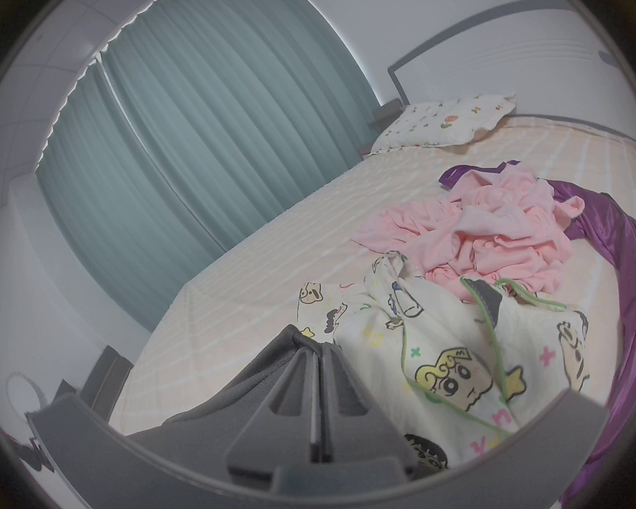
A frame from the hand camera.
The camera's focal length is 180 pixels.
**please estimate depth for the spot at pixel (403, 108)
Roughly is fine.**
Maybe 0.91 meters.

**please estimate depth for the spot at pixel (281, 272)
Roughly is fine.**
Maybe 0.45 meters.

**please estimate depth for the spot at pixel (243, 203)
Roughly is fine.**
Maybe 1.29 meters.

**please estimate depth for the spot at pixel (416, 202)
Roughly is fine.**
Maybe 0.30 meters.

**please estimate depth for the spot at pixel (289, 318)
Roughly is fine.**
Maybe 0.30 meters.

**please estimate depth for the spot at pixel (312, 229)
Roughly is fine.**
Maybe 0.57 meters.

